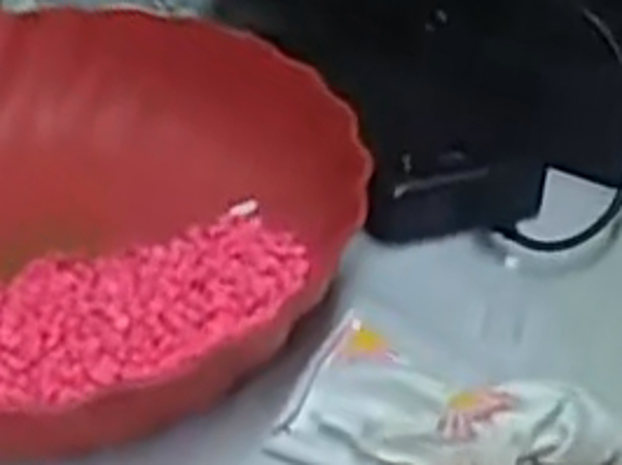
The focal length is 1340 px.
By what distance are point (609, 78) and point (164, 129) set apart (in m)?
0.184

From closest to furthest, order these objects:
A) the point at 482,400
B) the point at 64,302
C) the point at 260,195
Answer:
the point at 482,400, the point at 64,302, the point at 260,195

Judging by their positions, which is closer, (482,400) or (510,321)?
(482,400)

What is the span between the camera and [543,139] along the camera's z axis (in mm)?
579

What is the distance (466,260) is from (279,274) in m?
0.073

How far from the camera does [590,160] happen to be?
574 millimetres

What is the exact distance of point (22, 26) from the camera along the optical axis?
579 mm

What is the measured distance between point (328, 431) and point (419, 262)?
0.346 ft

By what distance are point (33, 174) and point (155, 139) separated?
0.055 meters

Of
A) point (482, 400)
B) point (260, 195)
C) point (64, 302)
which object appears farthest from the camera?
point (260, 195)

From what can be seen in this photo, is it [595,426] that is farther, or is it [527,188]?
[527,188]

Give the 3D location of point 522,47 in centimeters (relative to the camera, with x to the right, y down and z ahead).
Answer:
(8.9, -7.7, 57.3)

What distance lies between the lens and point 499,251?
51.2 centimetres

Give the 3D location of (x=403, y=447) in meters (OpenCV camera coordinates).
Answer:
(0.028, 0.066, 0.409)

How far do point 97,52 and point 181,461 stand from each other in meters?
0.223

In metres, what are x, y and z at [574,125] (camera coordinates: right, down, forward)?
(0.111, -0.045, 0.573)

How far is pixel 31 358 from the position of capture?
0.453 metres

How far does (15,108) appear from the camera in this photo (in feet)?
1.907

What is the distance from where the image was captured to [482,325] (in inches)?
18.95

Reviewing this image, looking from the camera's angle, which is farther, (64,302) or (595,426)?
(64,302)

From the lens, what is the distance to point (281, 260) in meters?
0.499

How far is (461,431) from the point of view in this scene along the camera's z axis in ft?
1.329

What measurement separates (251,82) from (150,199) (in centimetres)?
6.8
